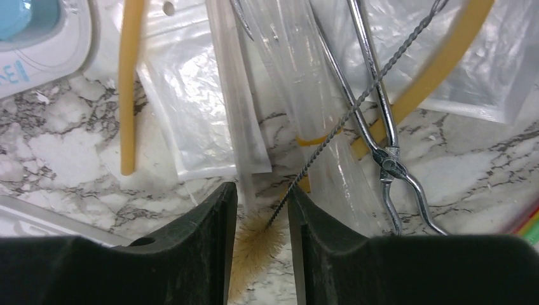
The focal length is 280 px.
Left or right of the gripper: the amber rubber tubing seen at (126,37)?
left
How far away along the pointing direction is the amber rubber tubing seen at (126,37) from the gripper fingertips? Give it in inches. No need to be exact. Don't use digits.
two inches
